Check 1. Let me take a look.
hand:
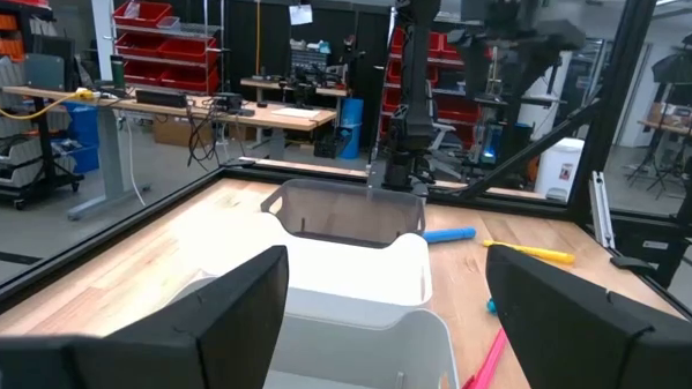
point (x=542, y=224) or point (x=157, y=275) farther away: point (x=542, y=224)
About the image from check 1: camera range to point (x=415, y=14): 0.7 m
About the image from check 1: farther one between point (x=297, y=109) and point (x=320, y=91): point (x=320, y=91)
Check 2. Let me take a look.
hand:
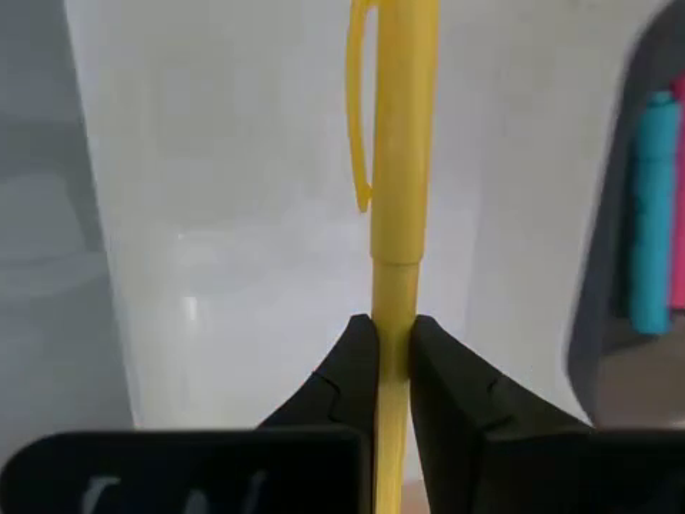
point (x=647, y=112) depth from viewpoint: 0.2 m
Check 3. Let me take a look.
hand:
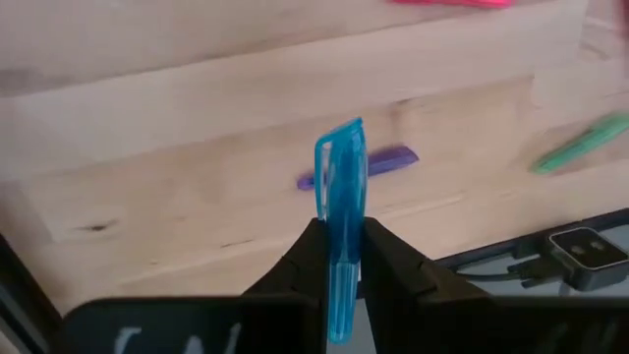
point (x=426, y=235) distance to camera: 0.3 m
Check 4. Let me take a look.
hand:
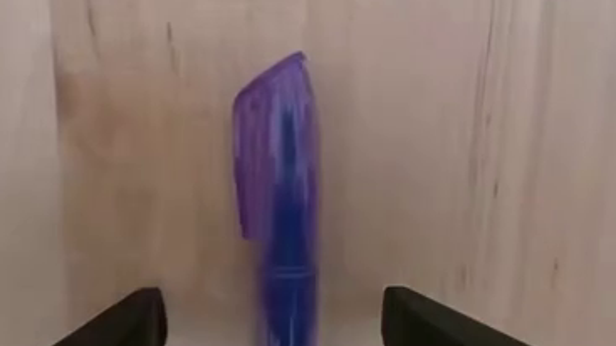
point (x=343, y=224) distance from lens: 0.1 m
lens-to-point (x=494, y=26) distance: 0.1 m
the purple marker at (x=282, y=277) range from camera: 0.1 m
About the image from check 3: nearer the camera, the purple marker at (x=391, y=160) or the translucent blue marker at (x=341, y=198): the translucent blue marker
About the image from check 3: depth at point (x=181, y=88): 0.2 m
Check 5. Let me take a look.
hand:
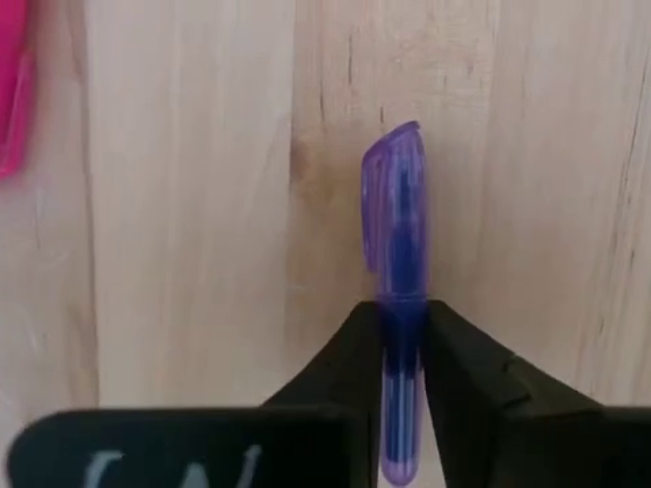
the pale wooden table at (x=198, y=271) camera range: 0.1 m
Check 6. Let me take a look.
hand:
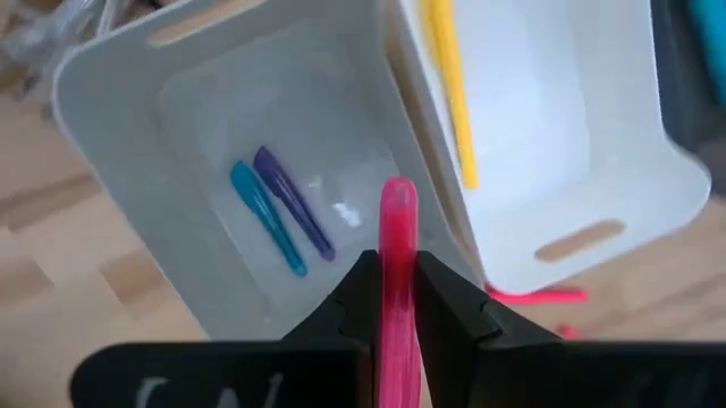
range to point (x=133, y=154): 0.2 m
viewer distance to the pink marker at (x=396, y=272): 0.1 m
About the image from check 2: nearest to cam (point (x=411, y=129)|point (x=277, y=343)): point (x=411, y=129)
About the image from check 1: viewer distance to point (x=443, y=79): 4.3 m
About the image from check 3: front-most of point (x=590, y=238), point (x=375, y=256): point (x=375, y=256)
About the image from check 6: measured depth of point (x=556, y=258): 0.2 m
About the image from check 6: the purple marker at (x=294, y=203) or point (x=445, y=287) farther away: the purple marker at (x=294, y=203)
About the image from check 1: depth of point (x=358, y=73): 4.6 m
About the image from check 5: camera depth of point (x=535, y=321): 0.1 m
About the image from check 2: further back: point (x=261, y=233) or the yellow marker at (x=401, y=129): point (x=261, y=233)
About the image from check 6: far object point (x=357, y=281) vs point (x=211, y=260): point (x=211, y=260)
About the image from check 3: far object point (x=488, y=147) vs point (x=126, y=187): point (x=488, y=147)
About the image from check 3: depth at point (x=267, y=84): 0.2 m
